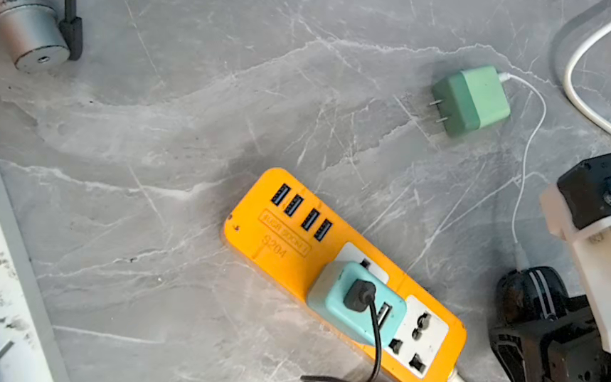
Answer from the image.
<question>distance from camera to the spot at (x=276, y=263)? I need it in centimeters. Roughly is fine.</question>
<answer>I'd say 28 cm.</answer>
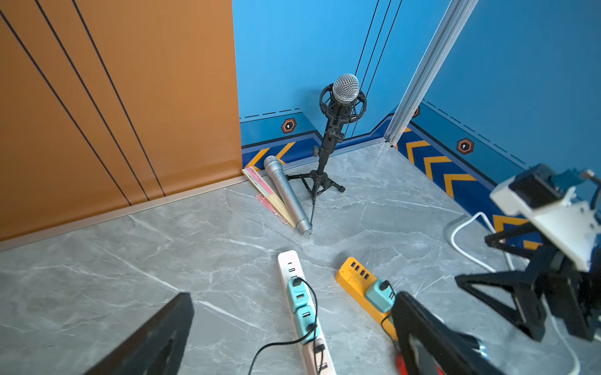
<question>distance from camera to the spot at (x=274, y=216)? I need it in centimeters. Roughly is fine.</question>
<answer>I'd say 51 cm.</answer>
